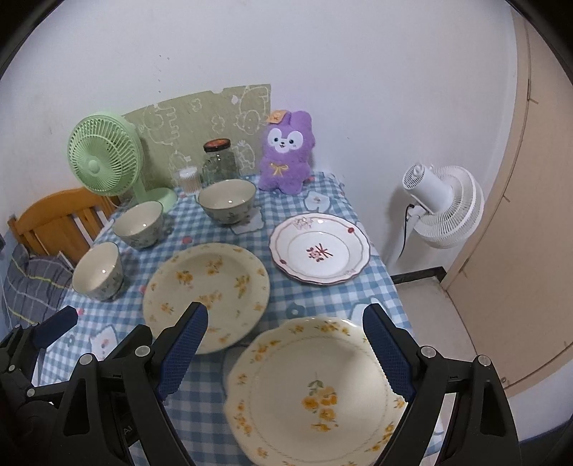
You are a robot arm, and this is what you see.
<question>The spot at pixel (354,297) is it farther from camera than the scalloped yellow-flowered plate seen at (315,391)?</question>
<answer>yep</answer>
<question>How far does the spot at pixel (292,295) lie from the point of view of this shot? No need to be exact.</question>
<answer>34 cm</answer>
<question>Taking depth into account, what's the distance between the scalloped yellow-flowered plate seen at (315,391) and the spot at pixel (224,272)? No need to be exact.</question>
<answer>24 cm</answer>
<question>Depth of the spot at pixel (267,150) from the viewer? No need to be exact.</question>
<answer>52 cm</answer>
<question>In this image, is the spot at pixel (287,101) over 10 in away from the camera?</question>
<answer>yep</answer>
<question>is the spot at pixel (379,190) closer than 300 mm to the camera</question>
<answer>nope</answer>
